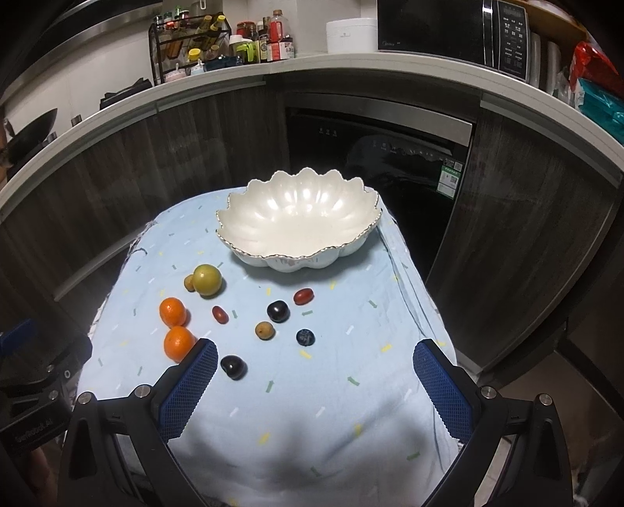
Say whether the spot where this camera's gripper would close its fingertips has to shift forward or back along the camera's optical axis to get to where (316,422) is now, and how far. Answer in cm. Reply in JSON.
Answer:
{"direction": "forward", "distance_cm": 8.5}

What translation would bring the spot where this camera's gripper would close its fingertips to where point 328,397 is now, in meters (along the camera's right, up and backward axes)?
(0.015, -0.102, -0.105)

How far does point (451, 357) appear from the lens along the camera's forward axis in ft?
0.774

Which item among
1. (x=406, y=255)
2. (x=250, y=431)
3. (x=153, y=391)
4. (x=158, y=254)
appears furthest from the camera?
(x=158, y=254)

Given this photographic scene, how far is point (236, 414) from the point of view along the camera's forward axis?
22.1 cm

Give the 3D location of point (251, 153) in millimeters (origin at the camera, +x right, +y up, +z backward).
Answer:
(-210, 393, -727)

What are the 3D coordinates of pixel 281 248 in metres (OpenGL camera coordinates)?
(-0.054, 0.035, -0.406)

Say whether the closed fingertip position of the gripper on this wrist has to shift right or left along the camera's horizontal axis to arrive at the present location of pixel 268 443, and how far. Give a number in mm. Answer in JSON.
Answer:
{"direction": "left", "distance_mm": 48}

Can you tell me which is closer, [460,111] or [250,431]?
[250,431]

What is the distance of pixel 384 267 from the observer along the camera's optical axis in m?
0.364

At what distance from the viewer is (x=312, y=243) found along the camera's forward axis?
410 mm

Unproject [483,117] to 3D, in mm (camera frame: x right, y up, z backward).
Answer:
(298, 268, -280)

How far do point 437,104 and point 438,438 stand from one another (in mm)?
528

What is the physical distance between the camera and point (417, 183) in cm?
48.5

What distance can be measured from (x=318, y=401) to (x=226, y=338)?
0.145 m

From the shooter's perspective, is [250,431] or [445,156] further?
[445,156]

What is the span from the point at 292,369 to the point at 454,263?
1.508 feet

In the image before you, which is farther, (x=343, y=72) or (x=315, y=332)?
(x=343, y=72)

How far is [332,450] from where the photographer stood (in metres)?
0.191

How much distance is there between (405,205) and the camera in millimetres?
550

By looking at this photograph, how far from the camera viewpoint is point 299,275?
0.366 metres

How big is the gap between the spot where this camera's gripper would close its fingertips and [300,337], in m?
0.159

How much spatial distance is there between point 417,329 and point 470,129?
1.207ft

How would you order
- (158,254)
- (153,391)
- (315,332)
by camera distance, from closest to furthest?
(153,391), (315,332), (158,254)

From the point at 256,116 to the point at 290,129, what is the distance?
0.409 feet

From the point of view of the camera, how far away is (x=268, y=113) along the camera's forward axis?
0.675 m
